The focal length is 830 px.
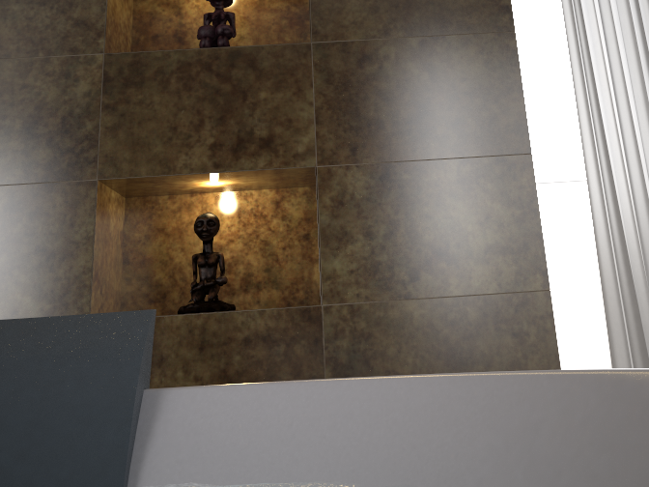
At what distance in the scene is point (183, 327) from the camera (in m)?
2.25

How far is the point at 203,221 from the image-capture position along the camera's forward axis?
2337 millimetres

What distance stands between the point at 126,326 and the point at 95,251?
880 mm

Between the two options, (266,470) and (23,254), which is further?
(23,254)

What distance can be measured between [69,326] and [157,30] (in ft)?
4.65

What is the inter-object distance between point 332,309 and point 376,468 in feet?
3.59

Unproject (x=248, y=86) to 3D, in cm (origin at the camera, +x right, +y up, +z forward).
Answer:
(-21, 43, 232)

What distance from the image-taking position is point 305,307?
2246 millimetres

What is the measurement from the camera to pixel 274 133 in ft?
7.55

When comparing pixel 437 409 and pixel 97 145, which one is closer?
pixel 437 409

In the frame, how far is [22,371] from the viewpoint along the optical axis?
142 cm

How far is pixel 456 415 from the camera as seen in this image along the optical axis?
1113mm

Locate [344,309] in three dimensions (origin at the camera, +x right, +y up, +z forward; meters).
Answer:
(0.05, -0.16, 2.24)

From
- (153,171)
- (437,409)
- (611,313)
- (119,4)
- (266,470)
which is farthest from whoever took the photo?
(119,4)

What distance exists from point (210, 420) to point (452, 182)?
1132mm

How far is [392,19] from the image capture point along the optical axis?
2327 millimetres

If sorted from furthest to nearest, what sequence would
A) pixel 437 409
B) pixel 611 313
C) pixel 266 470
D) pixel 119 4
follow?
pixel 119 4 > pixel 611 313 > pixel 266 470 > pixel 437 409

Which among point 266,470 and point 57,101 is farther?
point 57,101

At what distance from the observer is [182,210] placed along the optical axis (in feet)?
8.45

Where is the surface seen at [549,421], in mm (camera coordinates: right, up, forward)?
(249, -190, 989)

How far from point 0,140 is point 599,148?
1.62m

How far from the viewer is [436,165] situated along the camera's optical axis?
2276mm

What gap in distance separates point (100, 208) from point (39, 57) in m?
0.47
